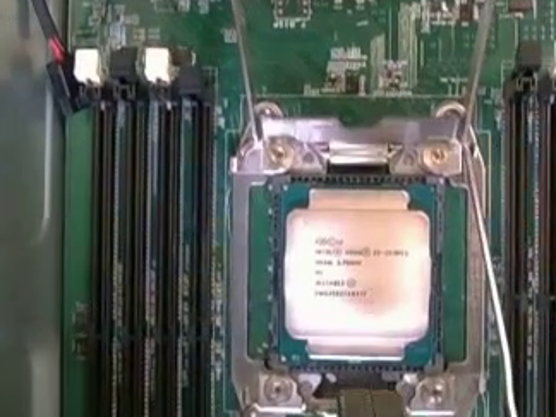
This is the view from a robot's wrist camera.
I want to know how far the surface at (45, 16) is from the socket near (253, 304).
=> around 4.1 inches
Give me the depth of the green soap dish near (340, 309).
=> can't see any green soap dish
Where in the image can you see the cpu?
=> (357, 275)
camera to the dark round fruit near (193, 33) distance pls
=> no dark round fruit in view
